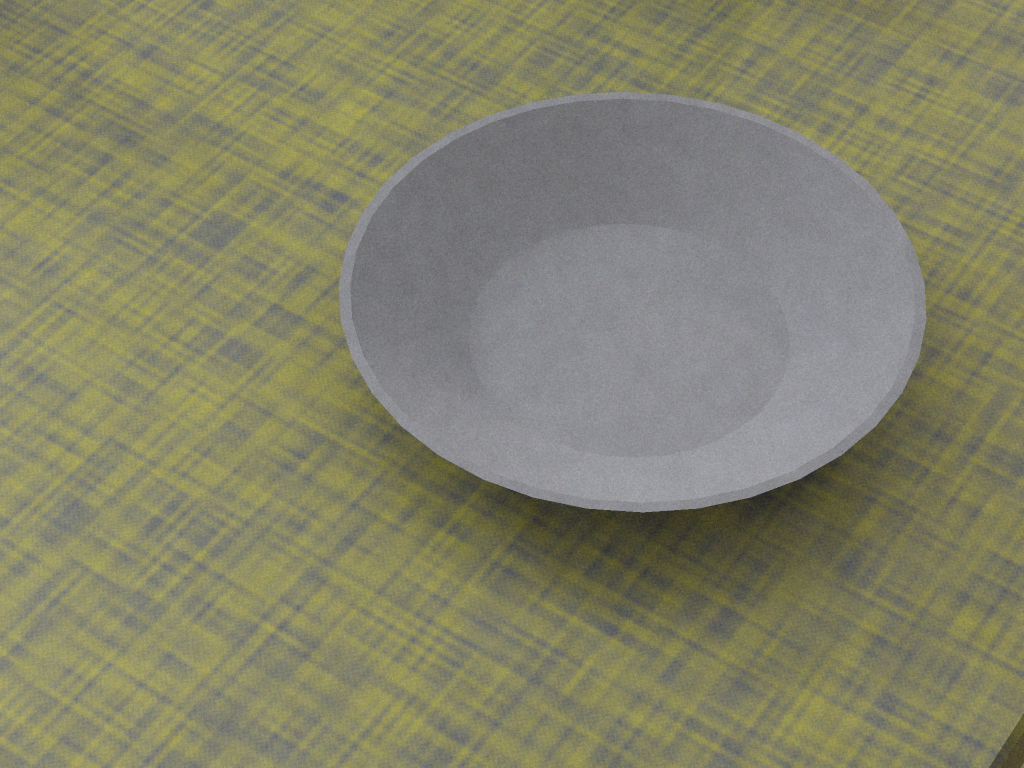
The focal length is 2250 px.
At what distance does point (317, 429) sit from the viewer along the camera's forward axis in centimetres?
59.0

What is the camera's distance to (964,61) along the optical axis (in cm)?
68.9

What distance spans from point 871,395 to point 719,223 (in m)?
0.09

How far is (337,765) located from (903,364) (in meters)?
0.18

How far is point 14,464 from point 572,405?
146mm

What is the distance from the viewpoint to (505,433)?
0.58 meters

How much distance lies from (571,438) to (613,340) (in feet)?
0.12

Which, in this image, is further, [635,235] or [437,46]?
[437,46]

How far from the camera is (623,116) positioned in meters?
0.64

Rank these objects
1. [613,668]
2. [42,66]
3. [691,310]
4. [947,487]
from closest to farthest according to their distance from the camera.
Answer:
[613,668] → [947,487] → [691,310] → [42,66]

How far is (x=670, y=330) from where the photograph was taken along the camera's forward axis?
0.61 meters

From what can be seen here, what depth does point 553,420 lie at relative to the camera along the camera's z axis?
586 mm

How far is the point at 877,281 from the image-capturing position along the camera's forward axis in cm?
60.0

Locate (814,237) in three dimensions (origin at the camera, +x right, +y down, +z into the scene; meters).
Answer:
(0.083, -0.040, 0.619)

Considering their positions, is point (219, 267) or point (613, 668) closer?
point (613, 668)

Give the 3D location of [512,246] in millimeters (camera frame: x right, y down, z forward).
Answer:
(0, -38, 628)

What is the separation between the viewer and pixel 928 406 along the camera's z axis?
595 millimetres
